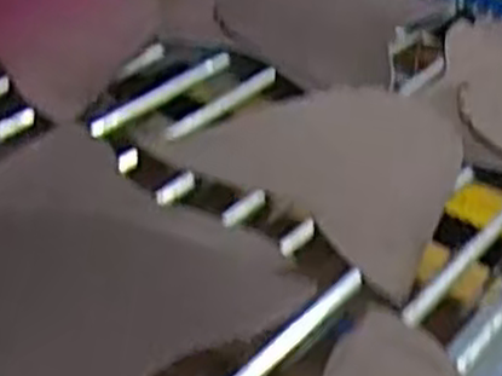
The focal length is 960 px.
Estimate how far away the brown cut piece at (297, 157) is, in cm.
85.9
